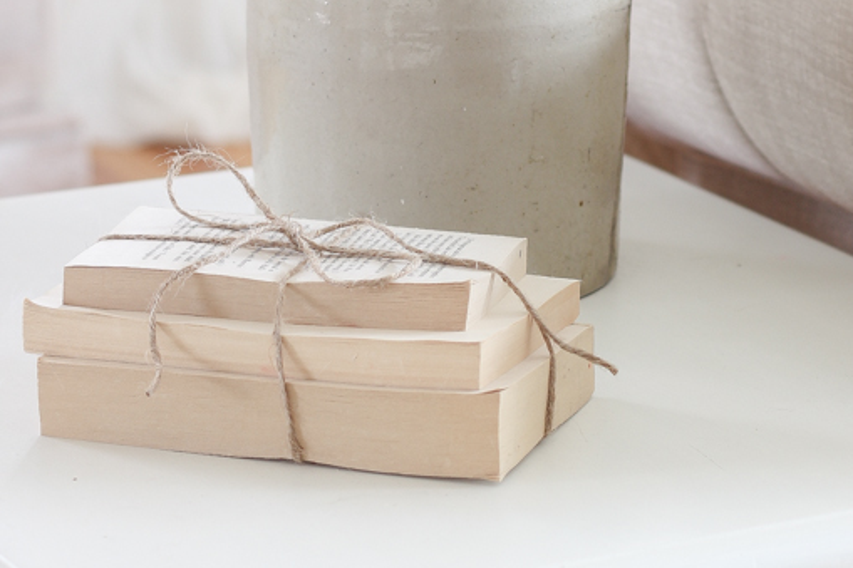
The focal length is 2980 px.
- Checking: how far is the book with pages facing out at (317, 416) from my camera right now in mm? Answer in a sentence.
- It's about 1186 mm away.
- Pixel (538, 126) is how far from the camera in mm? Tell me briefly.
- Roughly 1353 mm from the viewpoint.
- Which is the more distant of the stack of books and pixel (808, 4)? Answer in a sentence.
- The farther one is pixel (808, 4).
